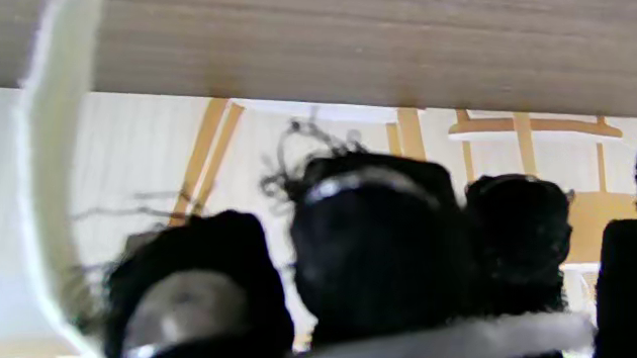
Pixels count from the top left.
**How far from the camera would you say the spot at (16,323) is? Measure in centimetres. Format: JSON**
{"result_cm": 39}

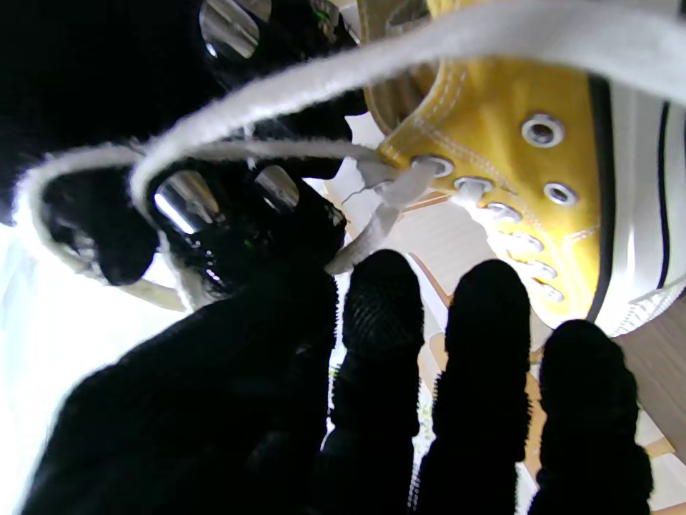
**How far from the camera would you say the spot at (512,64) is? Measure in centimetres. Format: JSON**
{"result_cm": 8}

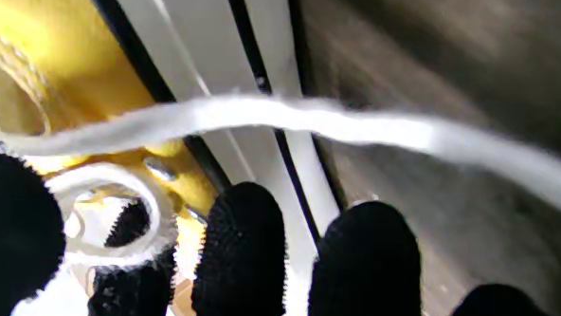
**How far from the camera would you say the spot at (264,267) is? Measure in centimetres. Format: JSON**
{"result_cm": 10}

